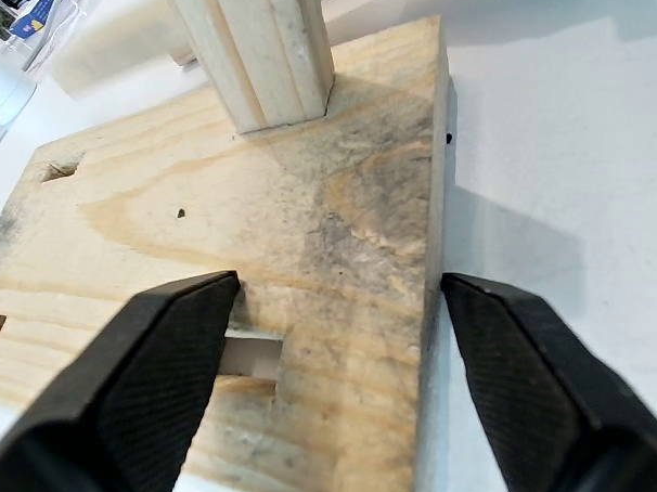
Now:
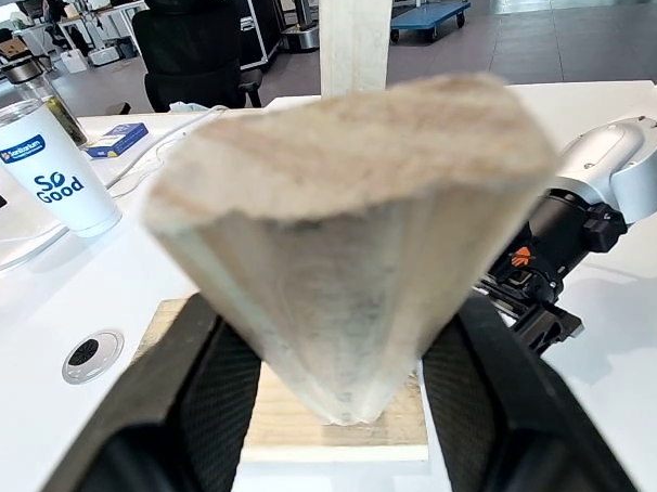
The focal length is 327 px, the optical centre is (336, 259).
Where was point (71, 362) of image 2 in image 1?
out of view
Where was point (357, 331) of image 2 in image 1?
moved
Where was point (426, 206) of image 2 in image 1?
moved
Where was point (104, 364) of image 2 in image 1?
out of view
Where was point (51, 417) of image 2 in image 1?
out of view
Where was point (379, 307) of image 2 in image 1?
moved
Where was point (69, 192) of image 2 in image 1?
out of view
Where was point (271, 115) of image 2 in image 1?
moved
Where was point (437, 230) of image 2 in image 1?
moved
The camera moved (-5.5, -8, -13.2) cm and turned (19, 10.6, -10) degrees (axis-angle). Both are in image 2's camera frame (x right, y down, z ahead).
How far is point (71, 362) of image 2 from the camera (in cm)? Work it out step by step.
In image 1: out of view, so can't triangulate
Estimated depth: about 26.9 cm
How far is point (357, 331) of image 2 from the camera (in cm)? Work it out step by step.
In image 1: it moved, so can't triangulate
Estimated depth: about 6.2 cm
